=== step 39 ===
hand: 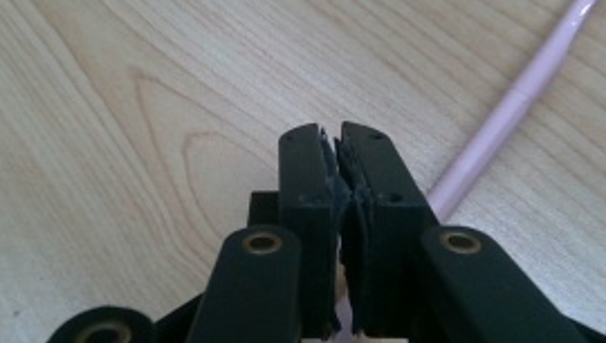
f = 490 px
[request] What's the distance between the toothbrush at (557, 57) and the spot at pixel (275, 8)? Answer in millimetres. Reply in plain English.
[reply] ~85 mm
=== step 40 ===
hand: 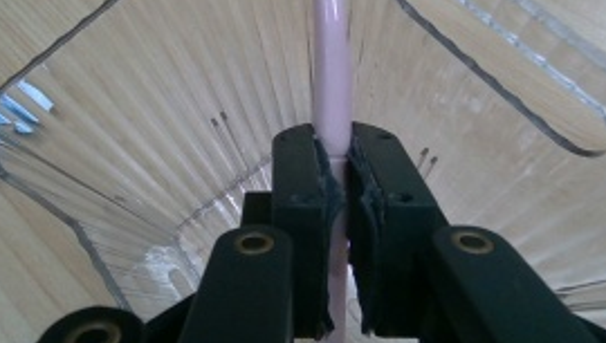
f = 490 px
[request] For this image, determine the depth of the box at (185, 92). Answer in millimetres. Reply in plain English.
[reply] Roughly 127 mm from the viewpoint.
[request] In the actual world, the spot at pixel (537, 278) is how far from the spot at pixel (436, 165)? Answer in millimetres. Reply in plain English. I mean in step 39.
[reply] Estimated: 36 mm.
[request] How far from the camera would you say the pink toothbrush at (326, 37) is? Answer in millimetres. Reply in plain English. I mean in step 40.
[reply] It's roughly 100 mm from the lens.
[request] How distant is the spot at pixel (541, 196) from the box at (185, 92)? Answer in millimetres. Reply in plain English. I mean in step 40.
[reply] They're about 134 mm apart.
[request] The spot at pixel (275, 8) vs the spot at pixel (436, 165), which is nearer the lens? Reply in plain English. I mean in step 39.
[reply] The spot at pixel (436, 165) is the nearer one.
